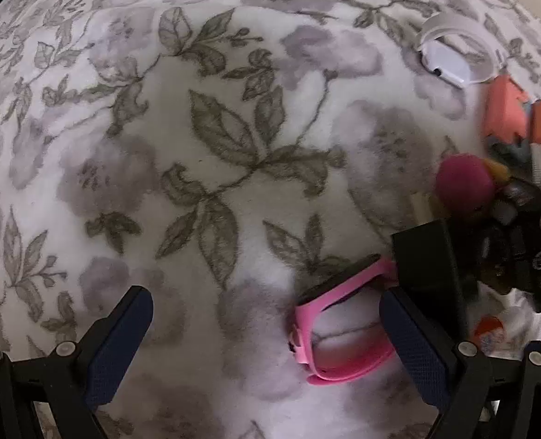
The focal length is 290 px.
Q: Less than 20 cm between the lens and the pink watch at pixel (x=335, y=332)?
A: yes
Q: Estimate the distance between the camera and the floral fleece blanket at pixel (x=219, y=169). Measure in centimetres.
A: 14.5
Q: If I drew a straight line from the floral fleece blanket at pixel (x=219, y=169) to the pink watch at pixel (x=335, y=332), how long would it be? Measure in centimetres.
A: 10.1
